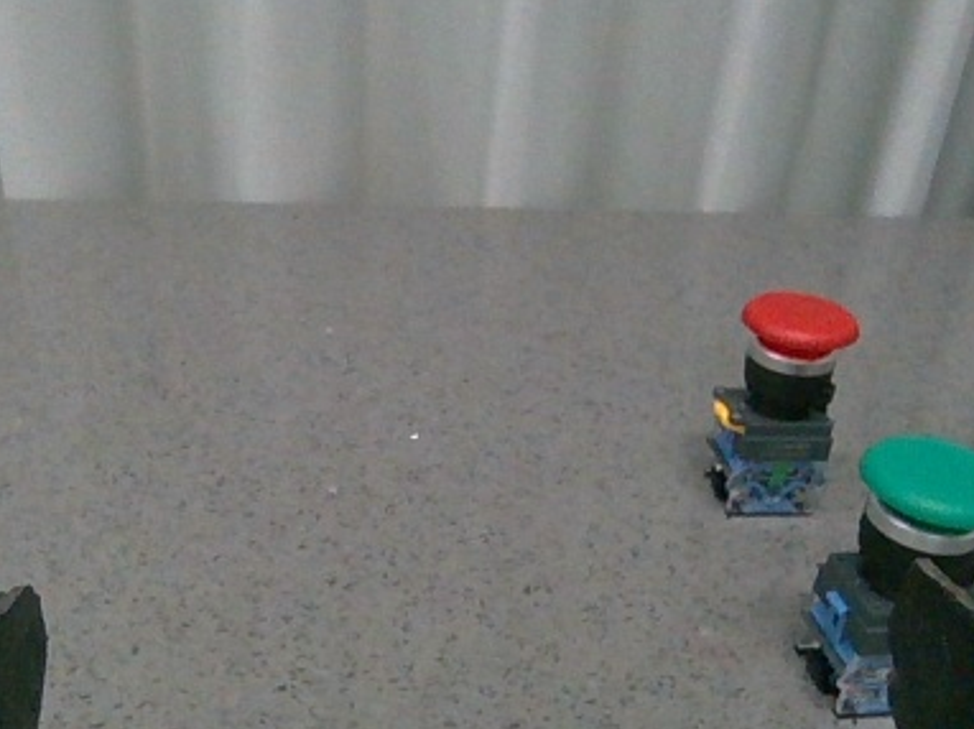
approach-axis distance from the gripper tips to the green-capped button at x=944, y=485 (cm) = 14
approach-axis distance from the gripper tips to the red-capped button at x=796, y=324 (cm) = 23
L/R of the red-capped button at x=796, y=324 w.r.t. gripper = right
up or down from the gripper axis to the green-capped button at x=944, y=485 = down
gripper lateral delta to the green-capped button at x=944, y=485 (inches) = right 6
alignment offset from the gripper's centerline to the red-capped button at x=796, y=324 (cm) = right 14 and down 8
